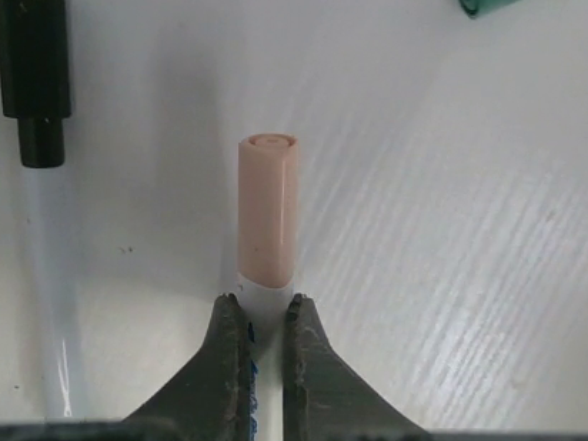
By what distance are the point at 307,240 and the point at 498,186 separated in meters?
0.053

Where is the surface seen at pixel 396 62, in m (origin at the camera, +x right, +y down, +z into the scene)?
(0.024, -0.037, 0.144)

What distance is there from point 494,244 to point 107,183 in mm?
102

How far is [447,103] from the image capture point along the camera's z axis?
151 mm

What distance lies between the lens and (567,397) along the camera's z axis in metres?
0.195

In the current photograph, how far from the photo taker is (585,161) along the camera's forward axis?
0.545ft

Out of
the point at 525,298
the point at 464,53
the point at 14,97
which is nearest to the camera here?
the point at 14,97

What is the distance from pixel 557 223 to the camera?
17.1cm

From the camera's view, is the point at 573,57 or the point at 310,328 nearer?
the point at 310,328

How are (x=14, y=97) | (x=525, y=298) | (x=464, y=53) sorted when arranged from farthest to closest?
(x=525, y=298) → (x=464, y=53) → (x=14, y=97)

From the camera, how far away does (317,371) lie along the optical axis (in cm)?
9.7

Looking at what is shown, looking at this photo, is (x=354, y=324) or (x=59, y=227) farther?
(x=354, y=324)

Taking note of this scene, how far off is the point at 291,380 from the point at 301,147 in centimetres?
6.6

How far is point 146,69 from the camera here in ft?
0.431

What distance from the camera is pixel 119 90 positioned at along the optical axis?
0.432ft

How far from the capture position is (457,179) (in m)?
0.158

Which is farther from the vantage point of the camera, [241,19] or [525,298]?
[525,298]

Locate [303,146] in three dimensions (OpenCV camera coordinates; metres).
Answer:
(0.002, -0.017, 0.146)

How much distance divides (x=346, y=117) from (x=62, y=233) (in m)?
0.071

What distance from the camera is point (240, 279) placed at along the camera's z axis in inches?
5.19

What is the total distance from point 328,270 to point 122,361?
0.058 m

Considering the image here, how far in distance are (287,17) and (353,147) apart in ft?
0.111

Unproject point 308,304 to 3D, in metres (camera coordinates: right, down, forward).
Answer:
(0.003, 0.019, 0.136)
